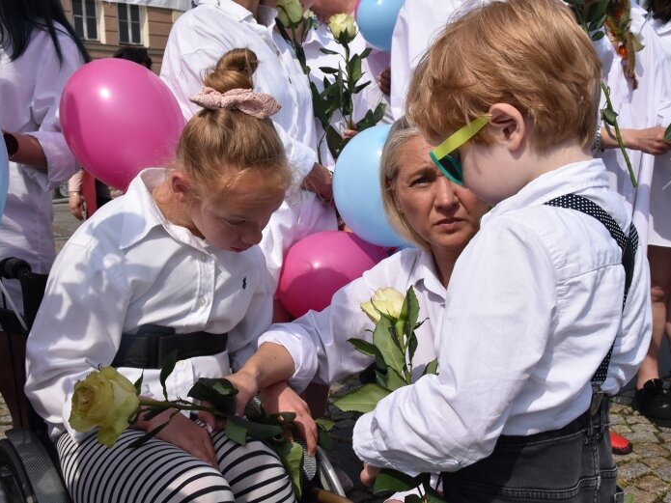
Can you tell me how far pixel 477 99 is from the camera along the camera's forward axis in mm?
1358

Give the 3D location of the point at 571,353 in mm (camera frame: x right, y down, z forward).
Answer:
(395, 172, 1344)

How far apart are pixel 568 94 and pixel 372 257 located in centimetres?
162

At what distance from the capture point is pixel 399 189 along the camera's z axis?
221 cm

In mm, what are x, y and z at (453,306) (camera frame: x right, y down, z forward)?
(199, 93, 1354)

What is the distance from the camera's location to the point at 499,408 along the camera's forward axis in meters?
1.30

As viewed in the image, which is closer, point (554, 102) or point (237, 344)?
point (554, 102)

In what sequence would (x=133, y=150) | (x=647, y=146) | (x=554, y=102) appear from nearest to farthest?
1. (x=554, y=102)
2. (x=133, y=150)
3. (x=647, y=146)

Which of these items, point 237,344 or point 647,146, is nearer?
point 237,344

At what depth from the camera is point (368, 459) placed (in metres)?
1.51

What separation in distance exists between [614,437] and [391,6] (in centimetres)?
211

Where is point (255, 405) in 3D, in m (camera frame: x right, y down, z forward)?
(-0.20, 0.39, 2.03)

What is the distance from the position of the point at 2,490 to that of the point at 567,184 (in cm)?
132

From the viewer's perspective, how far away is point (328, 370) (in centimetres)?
225

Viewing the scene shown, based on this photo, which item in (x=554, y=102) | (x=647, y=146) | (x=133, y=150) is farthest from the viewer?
(x=647, y=146)

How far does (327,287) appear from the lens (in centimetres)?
271

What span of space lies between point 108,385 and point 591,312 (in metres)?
0.87

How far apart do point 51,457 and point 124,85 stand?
1.12 meters

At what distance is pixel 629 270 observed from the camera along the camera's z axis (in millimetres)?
1451

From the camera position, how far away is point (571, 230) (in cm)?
131

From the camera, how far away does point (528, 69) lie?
132cm

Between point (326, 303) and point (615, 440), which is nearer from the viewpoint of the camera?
point (326, 303)

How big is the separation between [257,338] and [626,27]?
190cm
